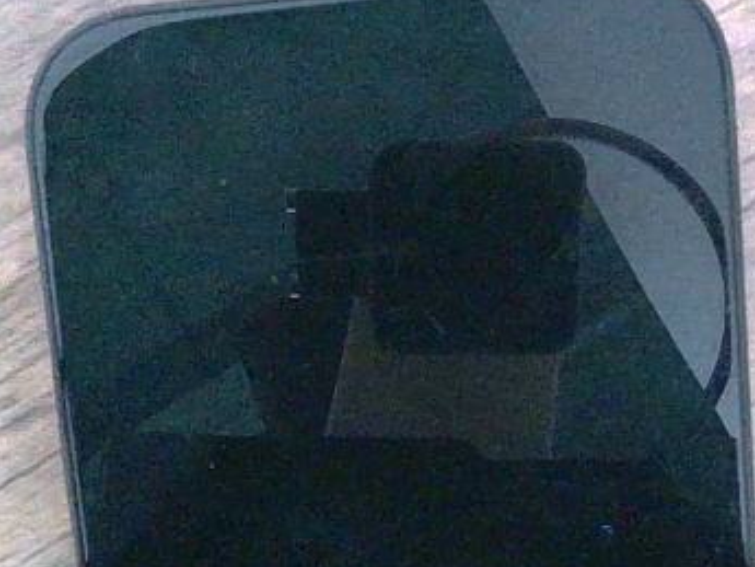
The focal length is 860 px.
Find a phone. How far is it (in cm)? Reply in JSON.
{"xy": [390, 246], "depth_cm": 8.5}
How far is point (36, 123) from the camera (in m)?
0.087
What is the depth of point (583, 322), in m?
0.086
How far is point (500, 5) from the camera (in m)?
0.084
